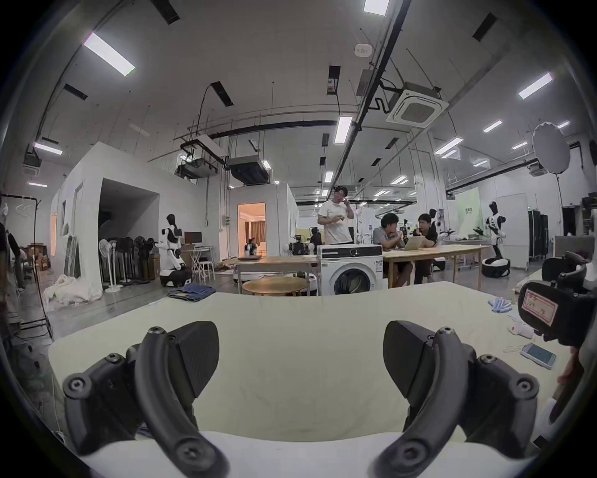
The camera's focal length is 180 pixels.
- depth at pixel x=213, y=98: 393.3 cm
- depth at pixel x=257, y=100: 442.4 cm
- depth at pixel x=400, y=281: 214.8 cm
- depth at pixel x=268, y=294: 165.8 cm
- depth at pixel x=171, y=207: 442.1 cm
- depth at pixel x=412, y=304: 77.4 cm
